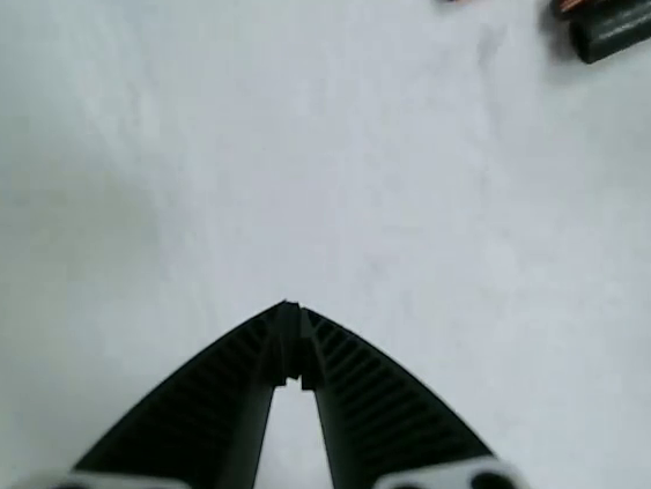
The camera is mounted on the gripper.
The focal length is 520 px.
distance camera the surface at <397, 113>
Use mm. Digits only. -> 208
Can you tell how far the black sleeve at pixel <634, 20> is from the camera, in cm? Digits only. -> 18.0
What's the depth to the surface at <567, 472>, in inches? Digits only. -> 9.2
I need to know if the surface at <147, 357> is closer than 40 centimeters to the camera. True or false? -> true
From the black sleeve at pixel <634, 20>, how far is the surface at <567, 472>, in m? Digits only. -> 0.187
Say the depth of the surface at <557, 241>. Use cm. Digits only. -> 21.3
